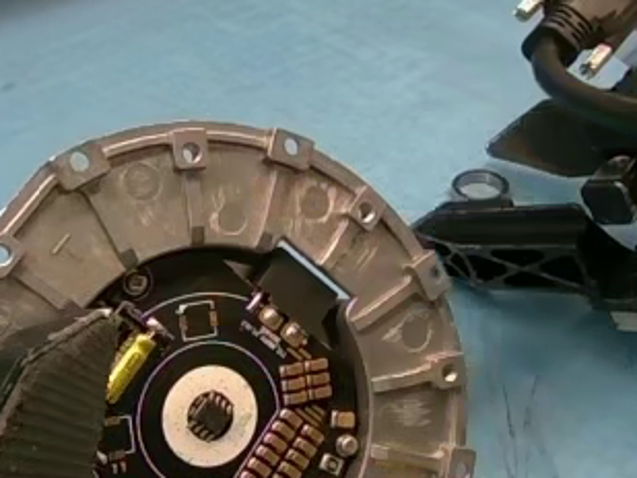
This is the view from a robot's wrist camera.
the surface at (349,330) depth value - 141 millimetres
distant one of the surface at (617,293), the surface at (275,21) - The surface at (275,21)
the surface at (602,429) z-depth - 212 millimetres
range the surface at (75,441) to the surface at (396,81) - 311 millimetres
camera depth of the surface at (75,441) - 91 millimetres
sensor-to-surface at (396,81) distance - 379 millimetres
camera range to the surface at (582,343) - 235 millimetres
